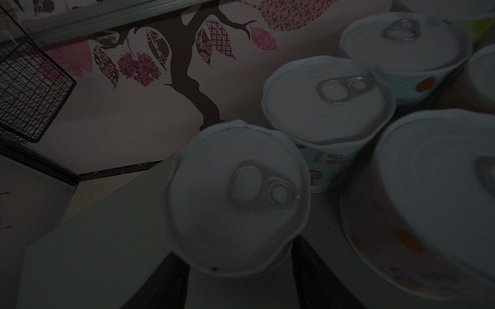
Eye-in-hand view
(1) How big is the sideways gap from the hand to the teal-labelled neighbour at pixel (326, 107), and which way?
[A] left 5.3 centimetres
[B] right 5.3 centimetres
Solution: [B] right 5.3 centimetres
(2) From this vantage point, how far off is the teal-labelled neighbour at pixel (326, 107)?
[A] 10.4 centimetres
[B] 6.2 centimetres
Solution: [A] 10.4 centimetres
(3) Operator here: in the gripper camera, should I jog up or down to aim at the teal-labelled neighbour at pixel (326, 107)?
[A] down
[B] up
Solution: [B] up
